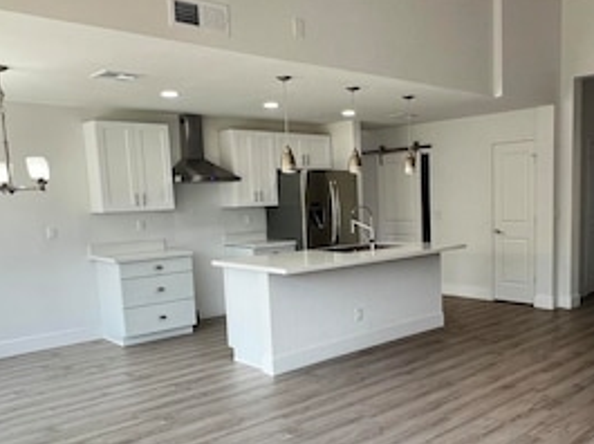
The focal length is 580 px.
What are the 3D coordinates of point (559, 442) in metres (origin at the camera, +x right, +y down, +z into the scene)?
(1.54, 1.29, 3.07)

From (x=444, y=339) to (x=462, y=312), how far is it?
136 cm

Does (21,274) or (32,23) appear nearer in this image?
(32,23)

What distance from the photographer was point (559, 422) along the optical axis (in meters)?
3.35

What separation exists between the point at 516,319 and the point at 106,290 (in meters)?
4.52

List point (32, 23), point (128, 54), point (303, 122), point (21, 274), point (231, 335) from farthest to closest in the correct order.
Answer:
point (303, 122)
point (21, 274)
point (231, 335)
point (128, 54)
point (32, 23)

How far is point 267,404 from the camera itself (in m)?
4.15

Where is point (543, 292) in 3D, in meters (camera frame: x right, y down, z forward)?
(3.10, 0.89, 6.76)

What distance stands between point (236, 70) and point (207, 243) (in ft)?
10.5

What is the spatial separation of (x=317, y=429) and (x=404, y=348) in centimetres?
198

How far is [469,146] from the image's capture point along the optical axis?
7649 millimetres

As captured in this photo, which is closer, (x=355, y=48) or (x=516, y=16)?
(x=355, y=48)

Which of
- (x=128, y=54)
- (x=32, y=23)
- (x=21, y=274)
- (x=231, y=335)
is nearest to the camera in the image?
(x=32, y=23)

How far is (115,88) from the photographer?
5.55 metres

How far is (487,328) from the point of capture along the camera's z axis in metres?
5.94

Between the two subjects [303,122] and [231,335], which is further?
[303,122]

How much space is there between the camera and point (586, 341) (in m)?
5.11

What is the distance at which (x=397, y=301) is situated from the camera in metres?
5.75

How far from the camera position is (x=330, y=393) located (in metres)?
4.26

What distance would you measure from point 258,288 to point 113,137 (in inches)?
104

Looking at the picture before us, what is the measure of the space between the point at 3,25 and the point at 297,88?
2.44 metres

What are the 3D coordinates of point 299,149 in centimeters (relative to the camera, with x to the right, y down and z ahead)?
(12, -90, 775)

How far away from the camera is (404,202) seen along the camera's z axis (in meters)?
8.59
